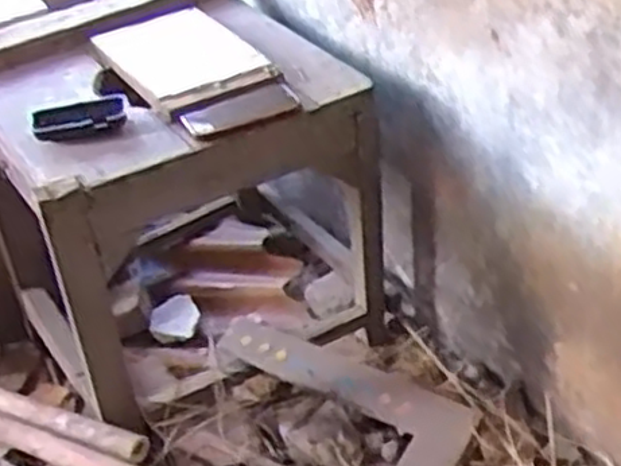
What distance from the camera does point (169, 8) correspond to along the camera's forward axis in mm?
1382

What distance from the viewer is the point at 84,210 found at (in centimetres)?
107.5

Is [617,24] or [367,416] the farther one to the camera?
[367,416]

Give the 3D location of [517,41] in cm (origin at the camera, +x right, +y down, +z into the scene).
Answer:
(21.2, -19.7, 95.5)

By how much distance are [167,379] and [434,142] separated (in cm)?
55.5

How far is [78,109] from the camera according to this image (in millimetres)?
1149

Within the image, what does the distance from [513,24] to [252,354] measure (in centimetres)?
58.6

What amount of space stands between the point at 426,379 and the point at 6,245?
65.5cm

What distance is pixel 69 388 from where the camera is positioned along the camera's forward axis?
135.7 cm

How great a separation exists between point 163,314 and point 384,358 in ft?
1.22

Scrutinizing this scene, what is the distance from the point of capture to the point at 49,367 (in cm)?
141.5

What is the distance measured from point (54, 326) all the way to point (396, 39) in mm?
715

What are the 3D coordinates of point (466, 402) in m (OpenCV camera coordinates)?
(0.201, 0.217, 1.213)

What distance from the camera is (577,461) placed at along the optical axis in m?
1.13

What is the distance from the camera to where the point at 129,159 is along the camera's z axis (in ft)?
3.60

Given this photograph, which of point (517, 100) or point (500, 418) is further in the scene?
point (500, 418)

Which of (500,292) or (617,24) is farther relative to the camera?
(500,292)

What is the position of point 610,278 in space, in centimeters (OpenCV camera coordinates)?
(32.2, 4.9, 99.8)

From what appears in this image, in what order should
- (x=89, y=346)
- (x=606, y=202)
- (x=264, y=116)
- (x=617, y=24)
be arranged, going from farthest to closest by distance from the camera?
(x=89, y=346), (x=264, y=116), (x=606, y=202), (x=617, y=24)

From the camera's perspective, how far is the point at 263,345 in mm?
1286

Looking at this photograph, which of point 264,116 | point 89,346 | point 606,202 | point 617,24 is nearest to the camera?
point 617,24

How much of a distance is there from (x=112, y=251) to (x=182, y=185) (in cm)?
13.6

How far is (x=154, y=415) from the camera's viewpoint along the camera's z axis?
126.9 centimetres
